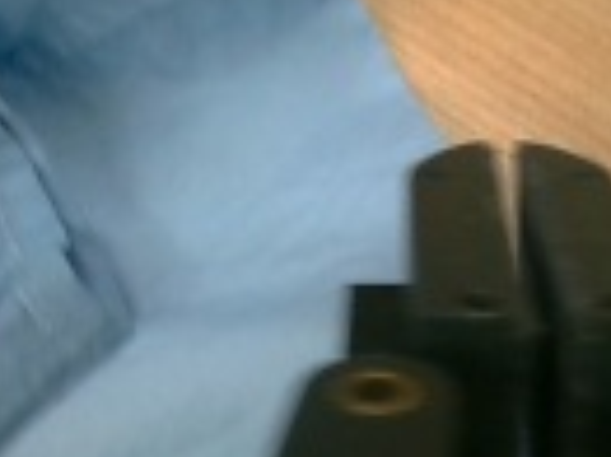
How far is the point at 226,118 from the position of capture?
13.5 cm

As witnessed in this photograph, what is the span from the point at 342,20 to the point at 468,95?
0.021 m

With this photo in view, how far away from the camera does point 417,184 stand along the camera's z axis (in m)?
0.094

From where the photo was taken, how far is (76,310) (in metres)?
0.122

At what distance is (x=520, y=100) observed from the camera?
0.144 meters

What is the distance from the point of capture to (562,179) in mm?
94

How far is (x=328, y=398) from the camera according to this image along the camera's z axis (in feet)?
0.232

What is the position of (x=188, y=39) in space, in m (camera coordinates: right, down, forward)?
(-0.015, -0.026, 0.139)

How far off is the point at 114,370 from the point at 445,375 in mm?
58

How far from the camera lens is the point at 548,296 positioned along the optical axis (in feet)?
0.268

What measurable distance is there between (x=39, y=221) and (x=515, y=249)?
62mm

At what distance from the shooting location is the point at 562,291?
7.8cm

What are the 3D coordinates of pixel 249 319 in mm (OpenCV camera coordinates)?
(-6, 10, 120)

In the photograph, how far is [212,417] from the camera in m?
0.115

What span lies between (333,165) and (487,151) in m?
0.030

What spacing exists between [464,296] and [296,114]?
0.060 meters

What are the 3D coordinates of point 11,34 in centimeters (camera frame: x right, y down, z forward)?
(-3.9, -2.6, 13.8)
